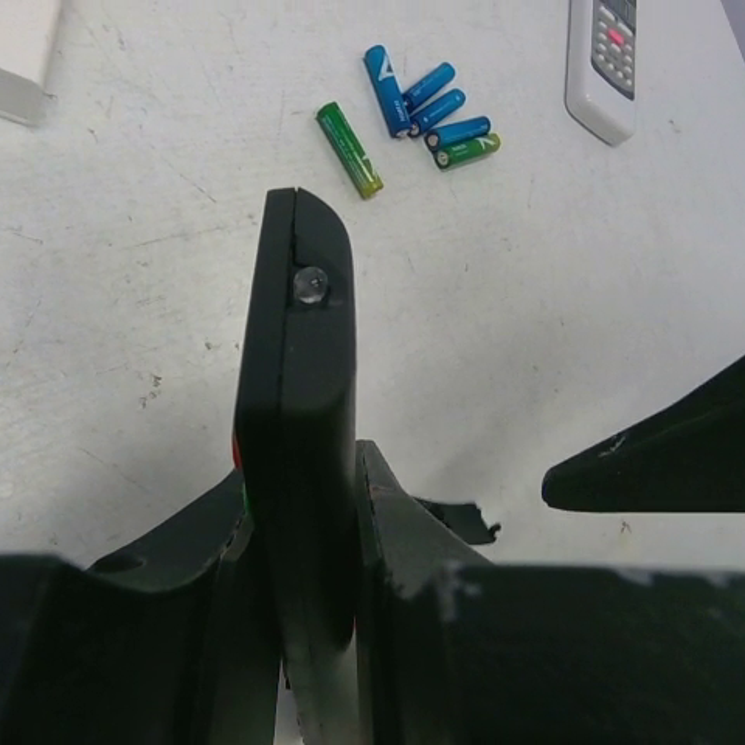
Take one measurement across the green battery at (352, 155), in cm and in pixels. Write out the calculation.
Actual span ~ 4.3 cm
Edges: (323, 106), (374, 193)
Span in pixels = sqrt((374 - 323)**2 + (193 - 106)**2) = 101 px
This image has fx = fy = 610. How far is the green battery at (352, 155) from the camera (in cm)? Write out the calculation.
Distance = focal length * actual span / span in pixels = 610 * 4.3 / 101 = 26.0 cm
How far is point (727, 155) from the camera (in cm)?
49.5
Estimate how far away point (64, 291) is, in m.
0.199
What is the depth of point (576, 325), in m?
0.342
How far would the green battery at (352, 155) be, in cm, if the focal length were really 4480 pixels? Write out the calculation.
Distance = focal length * actual span / span in pixels = 4480 * 4.3 / 101 = 190.7 cm
